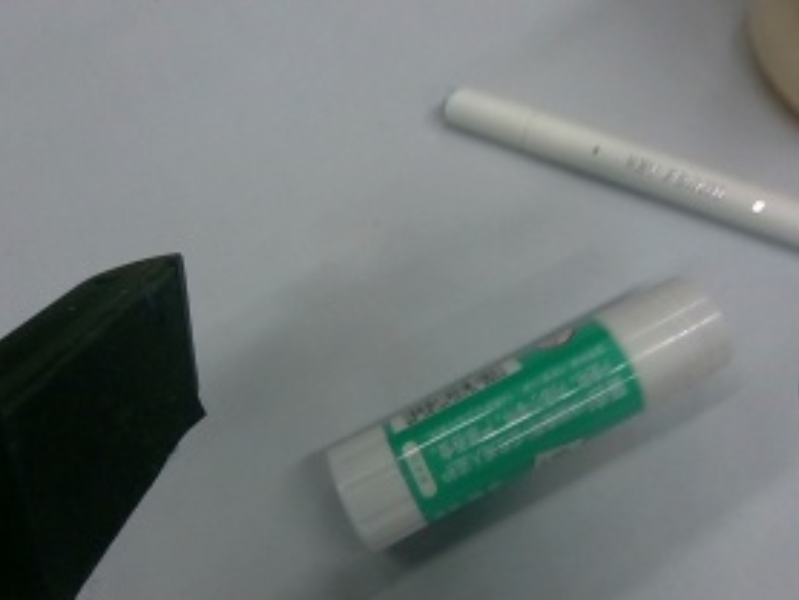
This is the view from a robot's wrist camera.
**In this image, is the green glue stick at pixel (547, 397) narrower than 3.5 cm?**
yes

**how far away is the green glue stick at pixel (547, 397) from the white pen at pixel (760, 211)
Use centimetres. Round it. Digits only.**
9

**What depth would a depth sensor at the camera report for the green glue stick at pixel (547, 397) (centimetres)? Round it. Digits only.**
14

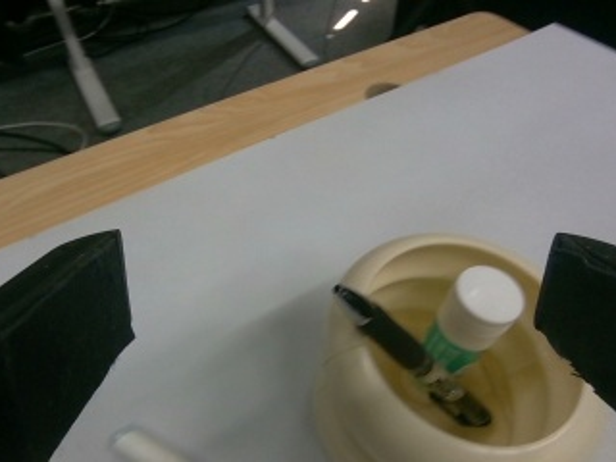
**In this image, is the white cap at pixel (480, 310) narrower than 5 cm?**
yes

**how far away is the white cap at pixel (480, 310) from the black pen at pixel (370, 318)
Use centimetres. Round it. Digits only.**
5

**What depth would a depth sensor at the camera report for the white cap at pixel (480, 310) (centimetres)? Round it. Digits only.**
15

